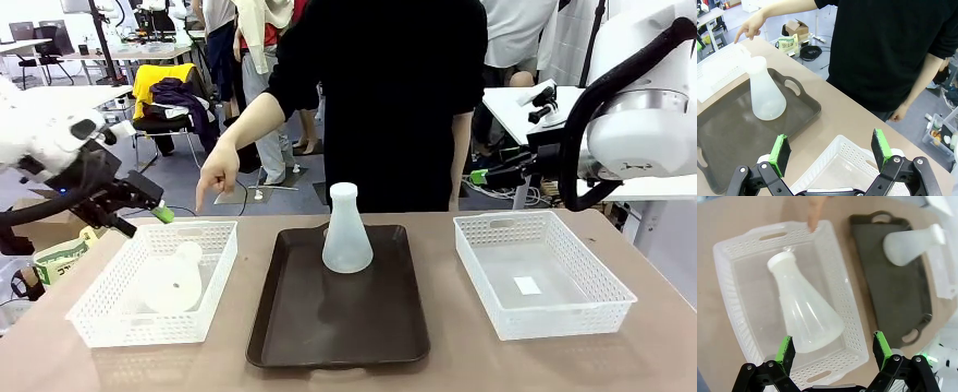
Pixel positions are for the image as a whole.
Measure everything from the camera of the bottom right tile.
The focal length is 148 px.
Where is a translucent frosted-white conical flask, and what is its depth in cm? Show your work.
Pixel: (805, 318)
Edges: (780, 252), (823, 346)
Size in the image = √((823 - 780)² + (346 - 252)²) = 103 px
Real size ≈ 17.3 cm
Distance from the camera = focal length · real size / size in the image = 148 · 17.3 / 103 = 24.9 cm
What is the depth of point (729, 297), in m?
0.20
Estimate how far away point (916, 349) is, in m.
0.46
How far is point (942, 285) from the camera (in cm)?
49.5
